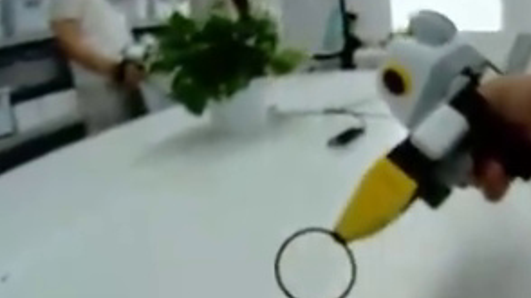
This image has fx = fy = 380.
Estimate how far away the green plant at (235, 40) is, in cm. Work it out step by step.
Physical size: about 26.8 cm
Edges: (167, 73), (274, 23)
Apparent size = sqrt((274 - 167)^2 + (73 - 23)^2) = 118 px
Distance from the camera = focal length * physical size / apparent size = 380 * 26.8 / 118 = 86.3 cm
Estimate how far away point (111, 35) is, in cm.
134.3
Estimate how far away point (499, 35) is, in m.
4.472
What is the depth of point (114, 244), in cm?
42.8
